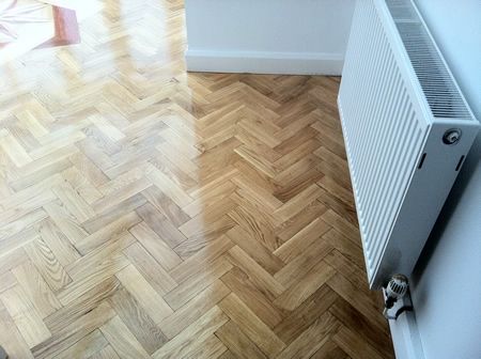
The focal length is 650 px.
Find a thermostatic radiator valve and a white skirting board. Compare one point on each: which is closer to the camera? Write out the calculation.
Thermostatic radiator valve: pixel (396, 295), depth ≈ 188.3 cm
White skirting board: pixel (264, 62), depth ≈ 301.0 cm
Comparison: 188.3 < 301.0
Closer: thermostatic radiator valve
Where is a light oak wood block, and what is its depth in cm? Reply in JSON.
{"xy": [143, 293], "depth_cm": 212.0}
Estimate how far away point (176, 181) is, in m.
2.483
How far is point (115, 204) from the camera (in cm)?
239.2
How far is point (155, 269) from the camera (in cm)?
218.1
